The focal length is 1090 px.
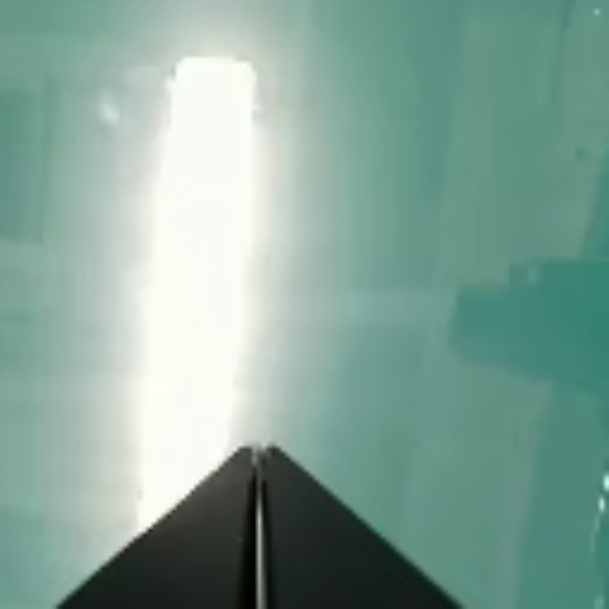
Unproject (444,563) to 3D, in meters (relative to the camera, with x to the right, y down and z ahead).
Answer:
(0.043, 0.080, 0.340)

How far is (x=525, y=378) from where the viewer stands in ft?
1.080

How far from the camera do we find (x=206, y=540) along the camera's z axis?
0.130 metres

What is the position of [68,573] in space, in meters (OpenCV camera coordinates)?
(-0.081, 0.093, 0.371)

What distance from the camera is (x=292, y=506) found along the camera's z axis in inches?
5.56

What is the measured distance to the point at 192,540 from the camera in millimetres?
130

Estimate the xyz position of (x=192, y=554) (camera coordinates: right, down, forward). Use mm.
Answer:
(-13, 29, 126)

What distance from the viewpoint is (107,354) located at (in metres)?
0.360

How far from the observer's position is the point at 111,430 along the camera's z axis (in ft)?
1.193

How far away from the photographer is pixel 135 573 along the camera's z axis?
0.120m

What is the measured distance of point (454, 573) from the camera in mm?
340

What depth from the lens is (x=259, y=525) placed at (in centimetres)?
14.6
